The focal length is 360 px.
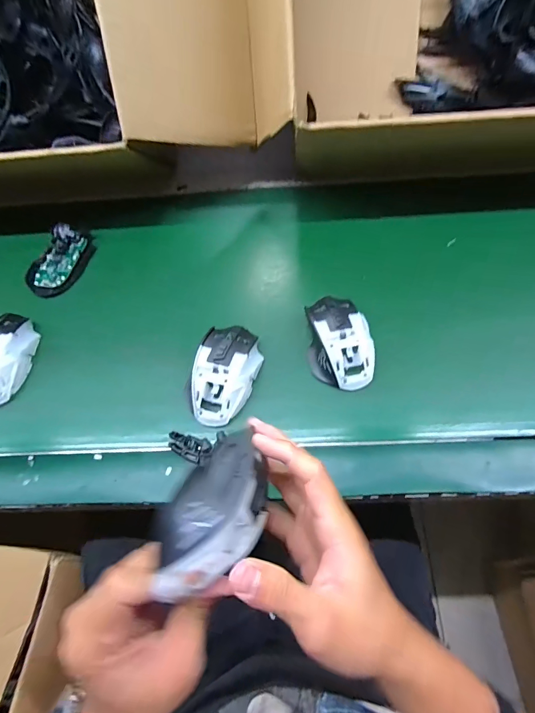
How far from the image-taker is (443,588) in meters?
0.88

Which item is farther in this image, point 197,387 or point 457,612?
point 457,612

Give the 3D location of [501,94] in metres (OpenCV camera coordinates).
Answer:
(0.305, -0.338, 0.477)

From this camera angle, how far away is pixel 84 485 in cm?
36.2

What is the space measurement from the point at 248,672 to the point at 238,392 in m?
0.30

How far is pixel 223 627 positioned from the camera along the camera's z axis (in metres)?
0.41

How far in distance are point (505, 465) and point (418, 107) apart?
1.701ft

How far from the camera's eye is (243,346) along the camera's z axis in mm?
393

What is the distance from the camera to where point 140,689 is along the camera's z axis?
0.652ft

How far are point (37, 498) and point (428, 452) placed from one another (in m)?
0.39

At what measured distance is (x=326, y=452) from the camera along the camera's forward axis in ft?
1.18

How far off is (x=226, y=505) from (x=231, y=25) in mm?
546

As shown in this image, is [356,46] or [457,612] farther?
[457,612]

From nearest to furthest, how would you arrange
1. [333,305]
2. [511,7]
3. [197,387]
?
[197,387], [333,305], [511,7]

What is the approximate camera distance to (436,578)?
896 mm

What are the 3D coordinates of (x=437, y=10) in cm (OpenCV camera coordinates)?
(23.8, -47.8, 52.4)

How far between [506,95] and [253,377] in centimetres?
49.0

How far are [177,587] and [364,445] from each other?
22.7cm

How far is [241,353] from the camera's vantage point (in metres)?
0.39

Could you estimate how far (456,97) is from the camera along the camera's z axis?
0.53m

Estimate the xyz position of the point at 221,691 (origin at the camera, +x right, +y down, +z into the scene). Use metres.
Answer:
(-0.049, 0.358, 0.360)

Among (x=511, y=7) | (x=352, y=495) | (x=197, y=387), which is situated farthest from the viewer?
(x=511, y=7)

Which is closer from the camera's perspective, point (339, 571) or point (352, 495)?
point (339, 571)
